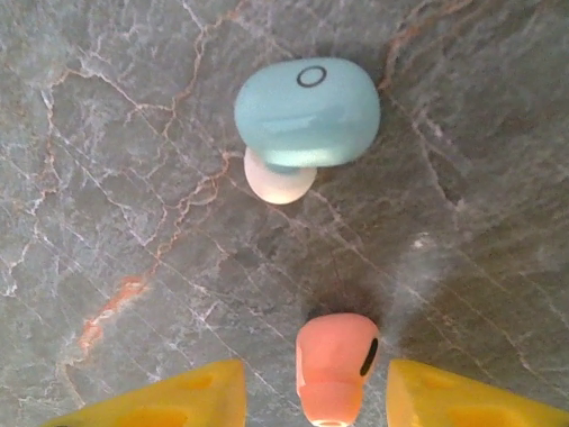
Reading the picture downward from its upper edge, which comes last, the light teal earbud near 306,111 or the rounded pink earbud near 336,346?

the rounded pink earbud

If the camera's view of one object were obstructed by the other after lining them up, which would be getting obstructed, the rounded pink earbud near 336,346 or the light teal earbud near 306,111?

the rounded pink earbud

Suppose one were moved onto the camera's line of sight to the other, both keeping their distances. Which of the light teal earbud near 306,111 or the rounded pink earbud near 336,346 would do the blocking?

the light teal earbud

